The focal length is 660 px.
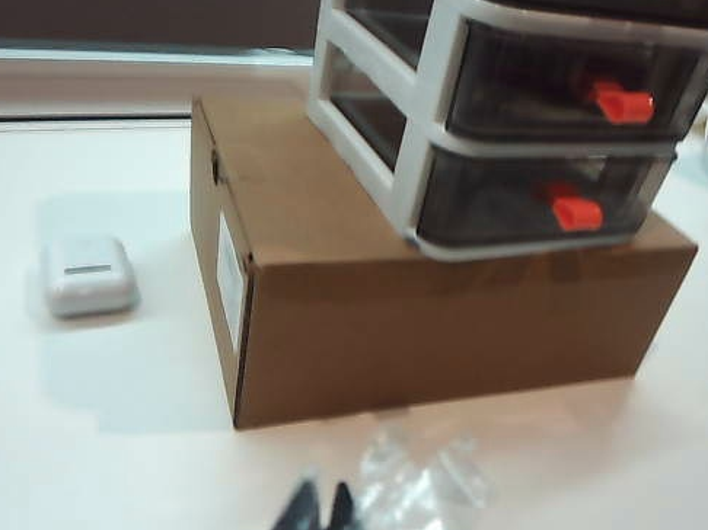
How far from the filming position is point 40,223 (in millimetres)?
412

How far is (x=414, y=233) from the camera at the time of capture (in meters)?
0.280

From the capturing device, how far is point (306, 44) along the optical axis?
2.364 ft

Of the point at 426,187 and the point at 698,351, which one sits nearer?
the point at 426,187

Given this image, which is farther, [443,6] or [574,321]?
[574,321]

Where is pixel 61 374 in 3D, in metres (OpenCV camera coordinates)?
(-0.134, 0.050, 0.316)

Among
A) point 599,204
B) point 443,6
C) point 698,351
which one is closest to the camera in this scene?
point 443,6

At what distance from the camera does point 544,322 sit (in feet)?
1.104

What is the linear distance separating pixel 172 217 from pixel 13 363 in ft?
0.494

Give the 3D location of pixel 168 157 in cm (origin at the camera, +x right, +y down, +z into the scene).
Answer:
(-14.1, -8.2, 51.0)

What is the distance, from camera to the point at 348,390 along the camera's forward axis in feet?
1.032

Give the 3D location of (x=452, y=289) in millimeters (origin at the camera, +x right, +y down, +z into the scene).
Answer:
(45, 11, 302)

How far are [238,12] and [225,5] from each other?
0.015 m

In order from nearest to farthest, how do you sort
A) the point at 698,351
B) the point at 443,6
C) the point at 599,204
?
the point at 443,6, the point at 599,204, the point at 698,351

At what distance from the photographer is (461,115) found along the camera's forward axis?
0.250m

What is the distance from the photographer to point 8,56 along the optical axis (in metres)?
0.607

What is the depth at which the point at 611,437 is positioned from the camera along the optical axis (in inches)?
13.39

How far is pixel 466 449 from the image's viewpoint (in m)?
0.318

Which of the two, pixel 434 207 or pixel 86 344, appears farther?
pixel 86 344

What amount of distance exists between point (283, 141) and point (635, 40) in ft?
0.580

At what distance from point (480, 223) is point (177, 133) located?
1.135 ft

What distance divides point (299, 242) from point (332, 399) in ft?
0.277

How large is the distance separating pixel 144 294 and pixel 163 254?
0.136ft
